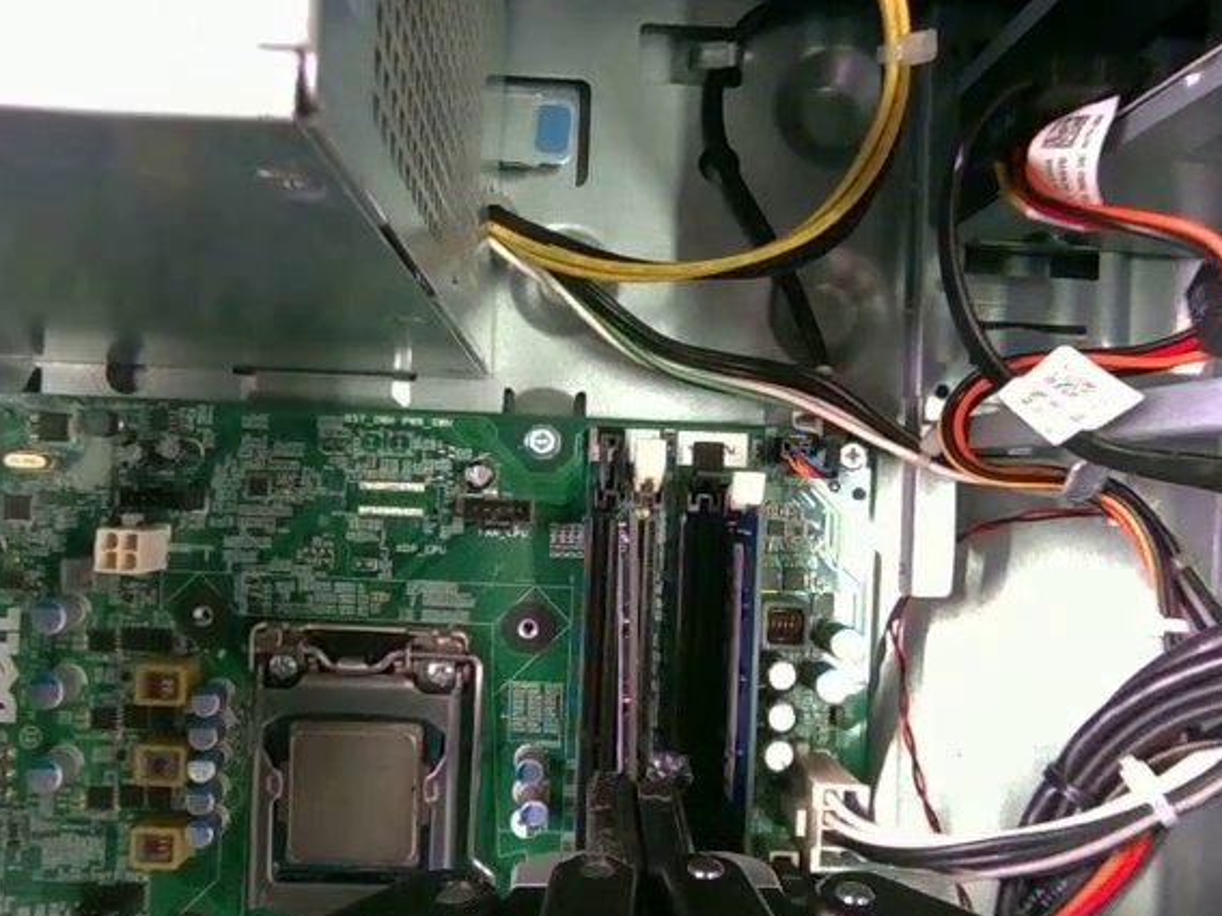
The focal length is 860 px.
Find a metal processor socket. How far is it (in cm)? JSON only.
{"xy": [356, 781], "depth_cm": 19.2}
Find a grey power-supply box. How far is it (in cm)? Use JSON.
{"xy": [130, 207], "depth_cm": 7.9}
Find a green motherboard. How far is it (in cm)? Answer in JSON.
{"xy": [393, 509], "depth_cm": 19.8}
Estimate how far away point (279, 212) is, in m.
0.079
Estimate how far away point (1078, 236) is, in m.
0.198
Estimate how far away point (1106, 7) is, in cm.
14.9
